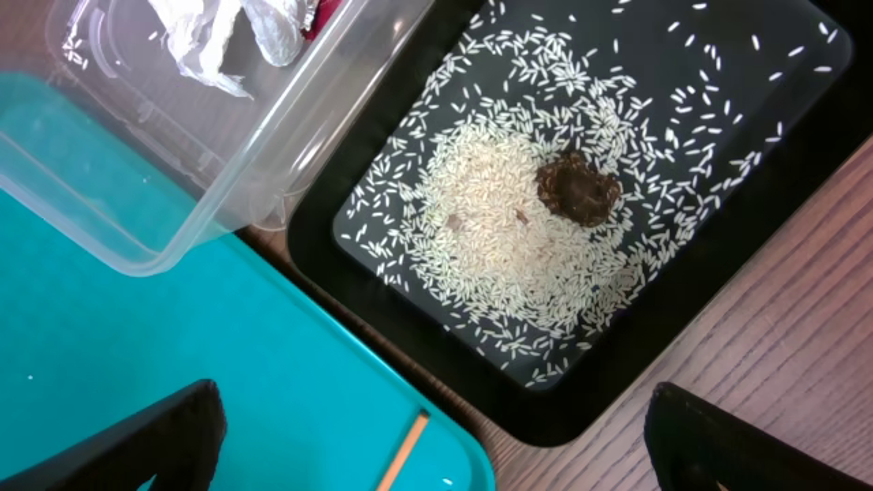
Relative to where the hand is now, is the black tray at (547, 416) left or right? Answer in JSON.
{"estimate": "right"}
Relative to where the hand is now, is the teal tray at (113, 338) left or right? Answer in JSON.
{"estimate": "left"}
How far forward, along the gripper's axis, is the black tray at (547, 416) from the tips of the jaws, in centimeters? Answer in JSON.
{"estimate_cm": 12.2}
